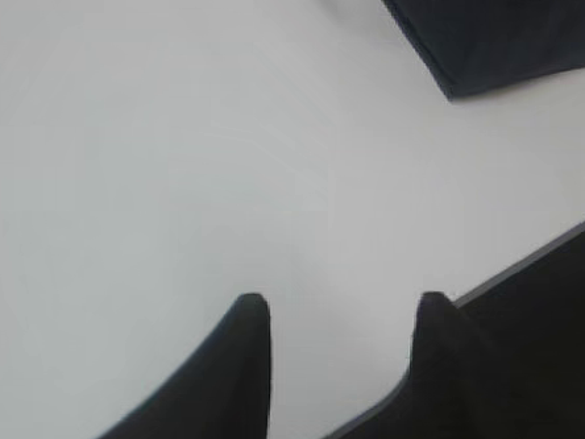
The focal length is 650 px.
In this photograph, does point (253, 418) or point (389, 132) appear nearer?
point (253, 418)

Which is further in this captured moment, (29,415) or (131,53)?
(131,53)

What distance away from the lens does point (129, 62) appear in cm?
51.8

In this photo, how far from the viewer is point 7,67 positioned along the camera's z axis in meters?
0.527

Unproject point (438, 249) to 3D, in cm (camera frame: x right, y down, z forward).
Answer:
(9.2, 1.9, 40.6)

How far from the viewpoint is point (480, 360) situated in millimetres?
93

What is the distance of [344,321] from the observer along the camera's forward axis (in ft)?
1.275

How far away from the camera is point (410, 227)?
41.6 centimetres

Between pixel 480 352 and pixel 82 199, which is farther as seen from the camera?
pixel 82 199

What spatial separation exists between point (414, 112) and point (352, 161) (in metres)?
0.062

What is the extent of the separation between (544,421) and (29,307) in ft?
1.270

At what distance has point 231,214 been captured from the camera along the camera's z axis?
0.436 m

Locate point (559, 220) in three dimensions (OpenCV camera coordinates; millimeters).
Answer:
(170, 1, 408)

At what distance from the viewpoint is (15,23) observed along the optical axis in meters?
0.554

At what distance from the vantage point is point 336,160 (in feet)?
1.474

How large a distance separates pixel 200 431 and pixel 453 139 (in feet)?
1.309

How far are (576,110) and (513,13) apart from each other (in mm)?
94

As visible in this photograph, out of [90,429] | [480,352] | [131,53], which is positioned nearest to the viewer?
[480,352]

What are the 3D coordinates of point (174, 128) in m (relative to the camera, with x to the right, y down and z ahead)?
(-0.087, -0.067, 0.478)

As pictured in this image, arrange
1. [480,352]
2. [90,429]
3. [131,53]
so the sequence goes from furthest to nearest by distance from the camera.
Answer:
[131,53] > [90,429] > [480,352]

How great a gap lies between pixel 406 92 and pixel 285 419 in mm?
247

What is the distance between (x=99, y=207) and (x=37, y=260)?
5.0 cm

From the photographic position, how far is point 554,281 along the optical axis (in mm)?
1167
